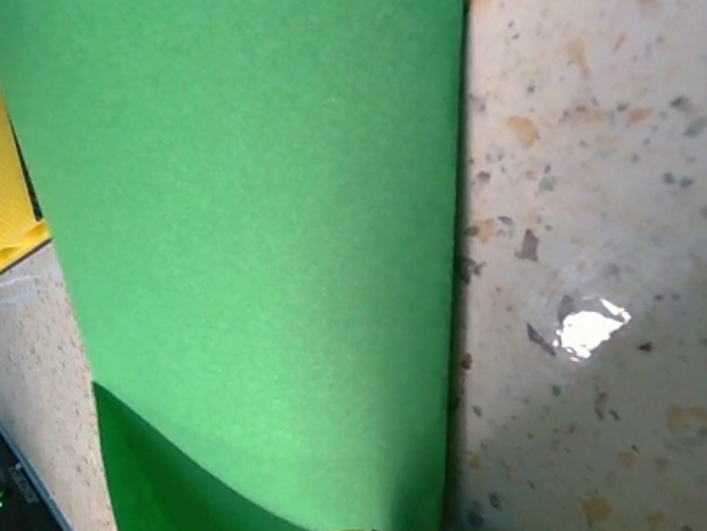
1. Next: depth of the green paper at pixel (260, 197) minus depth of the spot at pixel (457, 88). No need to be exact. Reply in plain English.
The green paper at pixel (260, 197) sits 21 millimetres further back.
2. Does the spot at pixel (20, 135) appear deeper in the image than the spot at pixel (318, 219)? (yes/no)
yes
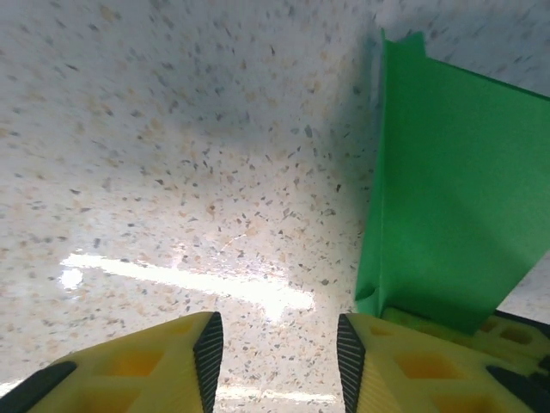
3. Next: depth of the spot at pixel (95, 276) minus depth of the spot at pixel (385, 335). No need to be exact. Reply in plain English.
The spot at pixel (95, 276) sits 64 millimetres further back.
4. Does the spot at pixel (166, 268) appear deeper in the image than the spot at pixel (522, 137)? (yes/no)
yes
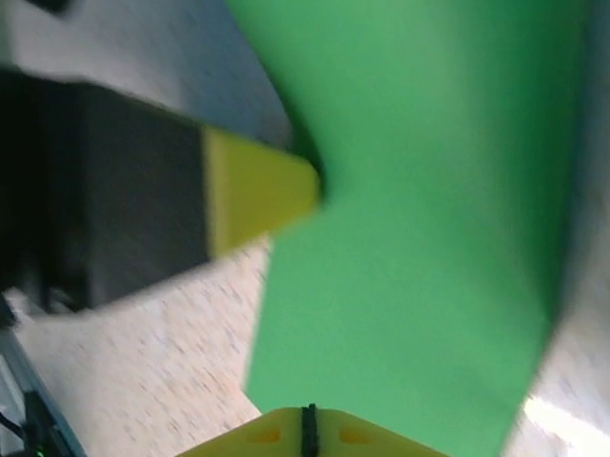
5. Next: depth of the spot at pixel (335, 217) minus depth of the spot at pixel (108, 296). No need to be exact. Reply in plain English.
The spot at pixel (335, 217) sits 22 millimetres further back.
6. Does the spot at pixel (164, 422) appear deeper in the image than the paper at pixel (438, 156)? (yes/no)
yes
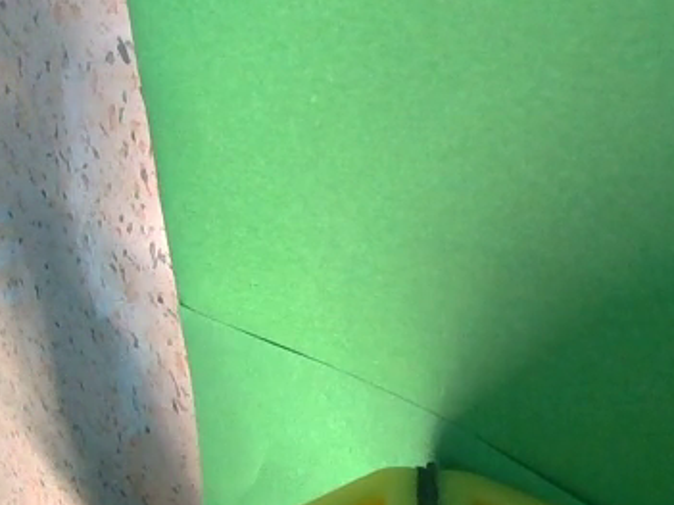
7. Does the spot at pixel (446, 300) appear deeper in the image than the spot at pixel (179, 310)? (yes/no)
no
